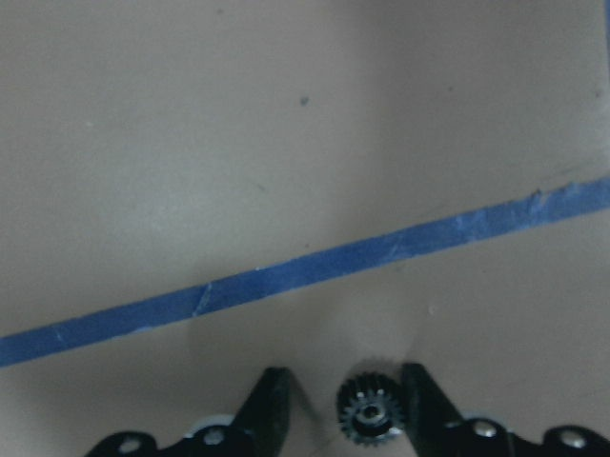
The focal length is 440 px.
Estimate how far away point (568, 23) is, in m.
0.122
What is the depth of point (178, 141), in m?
0.126
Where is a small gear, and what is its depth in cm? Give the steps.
Pixel: (369, 409)
Edges: (337, 415), (400, 404)
Apparent size = sqrt((400 - 337)^2 + (415 - 404)^2) = 64 px
Real size: about 2.1 cm
Depth = focal length * real size / apparent size = 440 * 2.1 / 64 = 14.4 cm
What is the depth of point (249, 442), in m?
0.108
